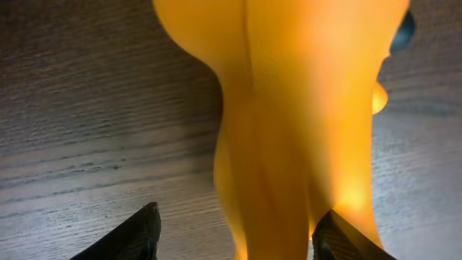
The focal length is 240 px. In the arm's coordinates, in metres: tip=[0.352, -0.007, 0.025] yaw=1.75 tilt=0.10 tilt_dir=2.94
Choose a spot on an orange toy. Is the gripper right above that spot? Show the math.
Orange toy: at (294, 53)
Where the gripper would land: (226, 170)
Offset right in the picture: about 0.022 m
Offset up in the picture: about 0.063 m
Picture right, in the arm's axes = (cos(yaw), sin(yaw)) = (cos(1.75), sin(1.75)) = (-0.178, 0.984)
Picture up, in the arm's axes = (-sin(yaw), cos(yaw)) = (-0.984, -0.178)
Move = offset right * picture right + offset up * picture up = 0.022 * (-0.178, 0.984) + 0.063 * (-0.984, -0.178) = (-0.066, 0.010) m
Target = tip + move = (0.352, -0.007) + (-0.066, 0.010) = (0.286, 0.003) m
Distance to move = sqrt((-0.066)^2 + 0.010^2) = 0.067 m
Lined up (within 0.02 m)? 0.067 >= 0.02, so no
